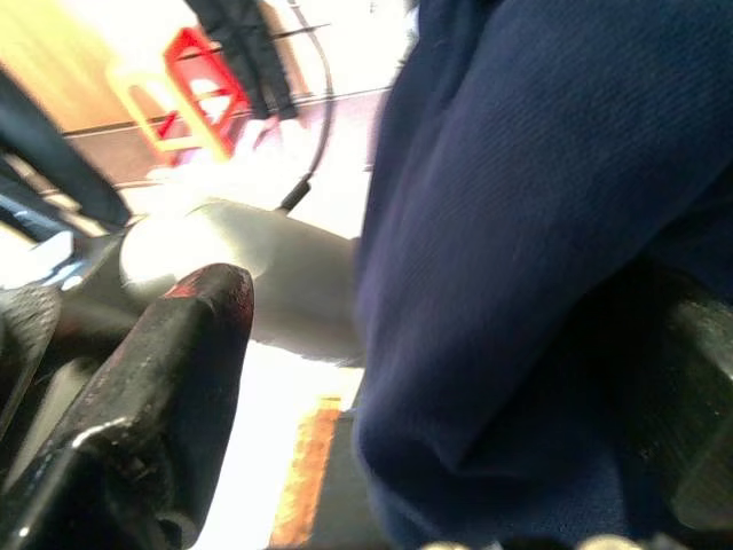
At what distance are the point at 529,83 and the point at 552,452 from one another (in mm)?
61

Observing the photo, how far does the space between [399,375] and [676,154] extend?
5.0 centimetres

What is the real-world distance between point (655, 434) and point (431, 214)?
0.161ft

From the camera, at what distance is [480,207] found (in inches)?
2.49

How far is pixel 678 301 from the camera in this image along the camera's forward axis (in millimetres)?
65

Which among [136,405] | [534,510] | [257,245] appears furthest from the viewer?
[257,245]

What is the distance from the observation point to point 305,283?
0.885ft

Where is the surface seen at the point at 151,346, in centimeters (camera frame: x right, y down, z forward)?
(-3.0, 1.0, 6.4)

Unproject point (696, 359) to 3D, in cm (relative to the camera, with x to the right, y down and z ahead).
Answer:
(4.5, 1.2, 6.3)

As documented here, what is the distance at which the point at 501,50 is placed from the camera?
0.065 metres

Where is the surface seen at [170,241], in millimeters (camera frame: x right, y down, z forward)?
(-108, -16, 253)

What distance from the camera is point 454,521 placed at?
3.48 inches

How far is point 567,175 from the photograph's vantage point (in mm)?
57

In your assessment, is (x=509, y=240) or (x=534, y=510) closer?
(x=509, y=240)

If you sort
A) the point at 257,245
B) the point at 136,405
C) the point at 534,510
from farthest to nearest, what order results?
1. the point at 257,245
2. the point at 534,510
3. the point at 136,405

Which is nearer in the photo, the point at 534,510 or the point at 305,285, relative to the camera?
the point at 534,510

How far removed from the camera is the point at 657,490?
71mm

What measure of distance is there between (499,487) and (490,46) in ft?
0.246

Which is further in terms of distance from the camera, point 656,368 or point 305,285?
point 305,285

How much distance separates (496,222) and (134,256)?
23.8 centimetres

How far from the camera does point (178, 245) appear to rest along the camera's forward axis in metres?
0.252

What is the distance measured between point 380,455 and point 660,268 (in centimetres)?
5.7

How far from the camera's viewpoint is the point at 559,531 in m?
0.081
